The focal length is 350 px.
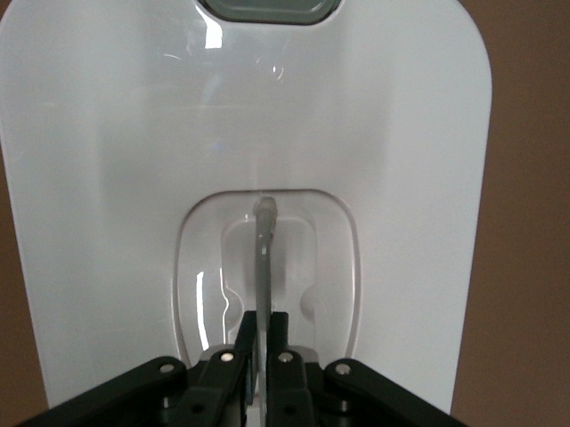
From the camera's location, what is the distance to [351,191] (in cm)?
22.3

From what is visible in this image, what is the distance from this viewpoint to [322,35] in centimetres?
19.5

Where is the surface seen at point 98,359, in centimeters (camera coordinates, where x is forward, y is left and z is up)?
(21.6, 12.0, -9.0)

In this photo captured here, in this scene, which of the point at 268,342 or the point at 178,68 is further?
the point at 178,68

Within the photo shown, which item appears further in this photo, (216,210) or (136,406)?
(216,210)

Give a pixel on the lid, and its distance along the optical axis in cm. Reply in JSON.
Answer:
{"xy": [134, 178], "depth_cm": 20.1}

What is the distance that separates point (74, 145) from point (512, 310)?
1.166 feet

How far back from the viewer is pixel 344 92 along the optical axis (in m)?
0.205

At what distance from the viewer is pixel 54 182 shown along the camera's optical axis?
19.2cm

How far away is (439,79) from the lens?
212 millimetres

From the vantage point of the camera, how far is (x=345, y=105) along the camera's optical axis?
207 mm

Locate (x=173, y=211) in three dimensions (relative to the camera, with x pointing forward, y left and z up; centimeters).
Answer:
(21.0, 7.0, 0.4)

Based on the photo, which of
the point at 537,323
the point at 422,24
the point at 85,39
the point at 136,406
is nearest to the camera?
the point at 136,406

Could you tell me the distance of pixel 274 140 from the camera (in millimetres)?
206

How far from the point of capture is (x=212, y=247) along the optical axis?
0.713 feet

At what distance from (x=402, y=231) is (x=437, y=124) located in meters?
0.073

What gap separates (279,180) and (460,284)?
15.3 centimetres

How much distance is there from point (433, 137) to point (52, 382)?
0.286 metres
